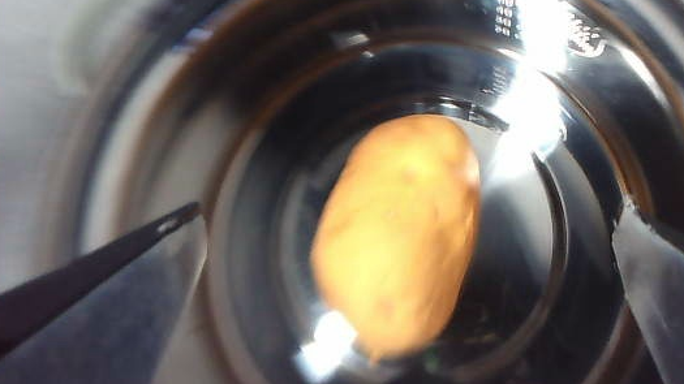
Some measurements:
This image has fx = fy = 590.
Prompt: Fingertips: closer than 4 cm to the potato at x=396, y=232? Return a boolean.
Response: False

